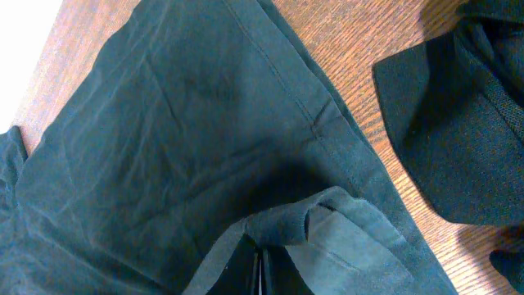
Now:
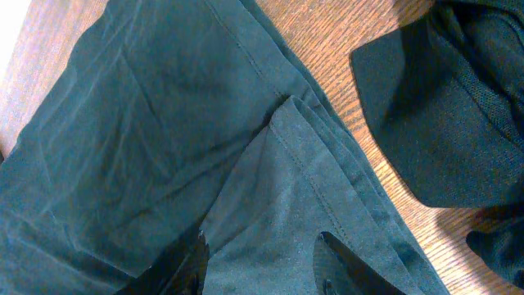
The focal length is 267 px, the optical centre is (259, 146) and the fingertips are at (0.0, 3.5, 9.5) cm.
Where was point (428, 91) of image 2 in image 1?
[454, 106]
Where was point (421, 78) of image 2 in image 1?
[446, 92]
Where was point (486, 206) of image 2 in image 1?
[512, 225]
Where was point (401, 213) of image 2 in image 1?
[420, 227]
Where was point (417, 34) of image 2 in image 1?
[444, 49]
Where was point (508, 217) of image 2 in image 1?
out of view
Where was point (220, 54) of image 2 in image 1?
[243, 63]
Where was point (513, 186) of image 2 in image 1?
out of view
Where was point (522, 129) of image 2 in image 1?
out of view
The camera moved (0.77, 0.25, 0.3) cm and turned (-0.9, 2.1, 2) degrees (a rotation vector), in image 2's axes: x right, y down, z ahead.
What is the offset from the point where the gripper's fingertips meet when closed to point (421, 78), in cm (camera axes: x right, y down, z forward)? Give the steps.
Same point in image 1: (446, 92)
Lens distortion: small
With the camera's turn undone = (446, 92) rotated by (0.9, -2.1, -2) degrees = (430, 83)
Shift in x = 430 - 421 = 9 px, too small to triangulate
Estimated depth: about 14.9 cm
Right of the camera = (x - centre x) * depth / focal length = (421 - 259) * 14.9 / 267 = 9.0 cm
Down from the camera = (y - centre y) * depth / focal length = (78 - 146) * 14.9 / 267 = -3.8 cm
From the fingertips = (right, down, depth) - fingertips = (9.0, -3.8, 14.9) - (0.0, 3.5, 9.5) = (9.0, -7.3, 5.4) cm
Between the fingers? no
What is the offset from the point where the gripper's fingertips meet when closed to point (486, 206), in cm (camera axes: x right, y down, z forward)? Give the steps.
Same point in image 1: (512, 225)
Lens distortion: small
With the camera's turn undone = (512, 225) rotated by (0.9, -2.1, -2) degrees = (495, 210)
Shift in x = 495 - 486 = 9 px, too small to triangulate
Estimated depth: about 13.6 cm
Right of the camera = (x - centre x) * depth / focal length = (486 - 259) * 13.6 / 267 = 11.6 cm
Down from the camera = (y - centre y) * depth / focal length = (206 - 146) * 13.6 / 267 = 3.1 cm
From the fingertips = (right, down, depth) - fingertips = (11.6, 3.1, 13.6) - (0.0, 3.5, 9.5) = (11.6, -0.4, 4.1) cm
Between the fingers? no
